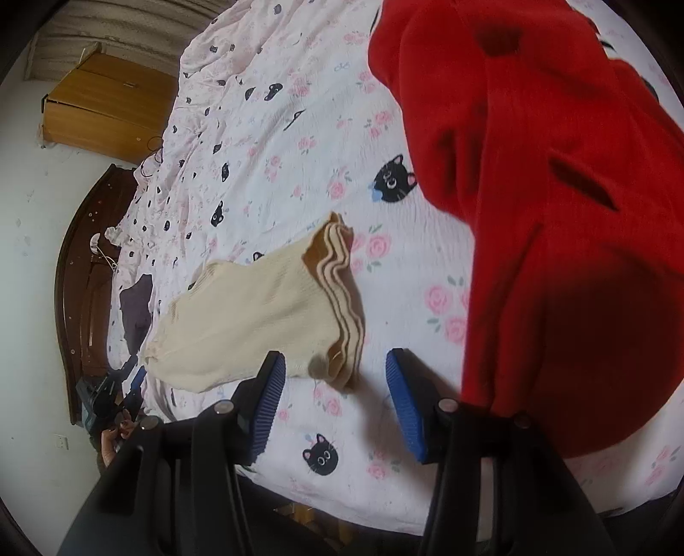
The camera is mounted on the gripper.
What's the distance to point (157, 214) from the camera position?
about 86.3cm

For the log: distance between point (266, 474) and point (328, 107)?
about 33.3cm

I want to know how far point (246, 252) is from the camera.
about 23.4cm

